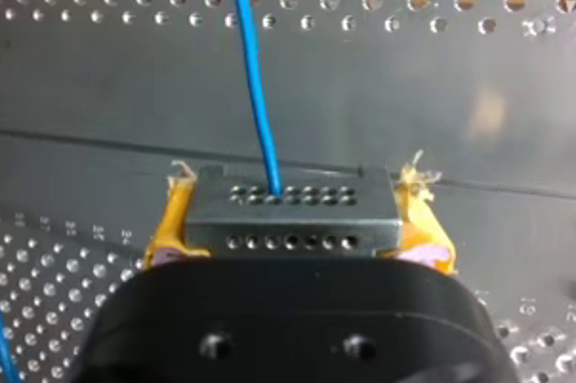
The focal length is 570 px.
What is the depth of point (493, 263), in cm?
26.5
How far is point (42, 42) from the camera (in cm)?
32.5
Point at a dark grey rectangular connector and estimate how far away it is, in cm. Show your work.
Pixel: (332, 218)
Opposite edges: (189, 211), (397, 211)
Size in pixels = 397 - 189 = 208 px
Physical size ~ 4.2 cm
Distance from the camera = focal length * physical size / size in pixels = 570 * 4.2 / 208 = 11.5 cm
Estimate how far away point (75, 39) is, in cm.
31.7
